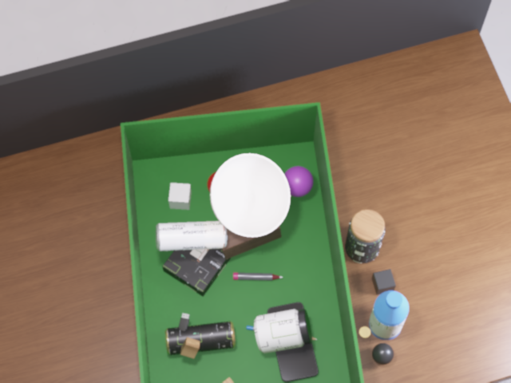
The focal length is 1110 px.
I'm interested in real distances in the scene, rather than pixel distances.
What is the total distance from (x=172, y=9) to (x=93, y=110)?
3.473 feet

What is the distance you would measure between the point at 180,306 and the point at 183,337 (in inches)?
3.72

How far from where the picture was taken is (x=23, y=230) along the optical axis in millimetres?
2307

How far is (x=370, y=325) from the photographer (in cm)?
219.8

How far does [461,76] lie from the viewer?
2.45m

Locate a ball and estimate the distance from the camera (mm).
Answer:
(299, 181), 2242 mm

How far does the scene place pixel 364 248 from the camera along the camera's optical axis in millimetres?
2190

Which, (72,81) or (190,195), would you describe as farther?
(190,195)

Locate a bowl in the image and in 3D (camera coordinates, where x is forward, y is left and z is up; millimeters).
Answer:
(250,195), at (2204, 10, -7)

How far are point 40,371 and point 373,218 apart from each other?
2.360ft

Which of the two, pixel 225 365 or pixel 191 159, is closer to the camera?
pixel 225 365

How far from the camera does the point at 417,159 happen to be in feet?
7.77

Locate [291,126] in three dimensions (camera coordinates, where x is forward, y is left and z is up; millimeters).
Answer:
(2304, -75, 135)

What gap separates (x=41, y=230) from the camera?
230.7 cm

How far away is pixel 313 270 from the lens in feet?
7.44

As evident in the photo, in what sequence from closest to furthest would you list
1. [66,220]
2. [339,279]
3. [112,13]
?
[339,279] → [66,220] → [112,13]

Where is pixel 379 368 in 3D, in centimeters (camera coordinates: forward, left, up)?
(219.1, -24.4, -34.8)

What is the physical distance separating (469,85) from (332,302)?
1.924ft

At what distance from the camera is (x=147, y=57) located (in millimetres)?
2179
